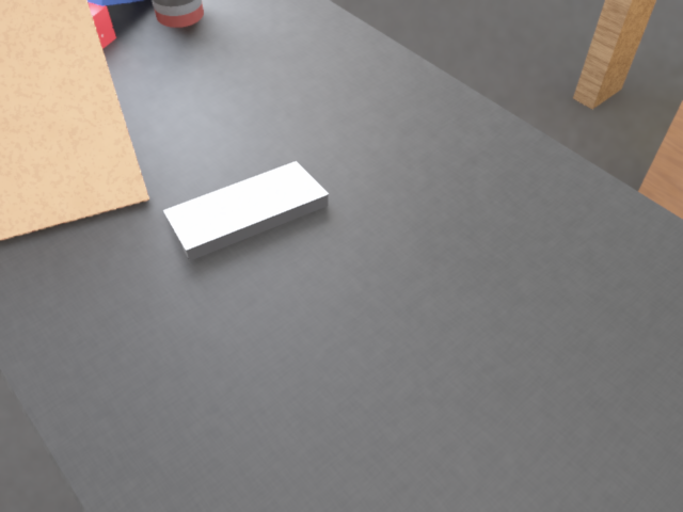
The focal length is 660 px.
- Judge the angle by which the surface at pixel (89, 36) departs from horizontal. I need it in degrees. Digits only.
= 40
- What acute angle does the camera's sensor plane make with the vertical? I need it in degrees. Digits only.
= 51
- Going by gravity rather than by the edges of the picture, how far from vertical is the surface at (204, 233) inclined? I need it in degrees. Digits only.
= 77
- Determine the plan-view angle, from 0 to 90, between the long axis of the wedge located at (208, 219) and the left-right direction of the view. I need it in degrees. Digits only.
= 29
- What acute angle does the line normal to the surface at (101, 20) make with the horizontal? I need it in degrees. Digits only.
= 0
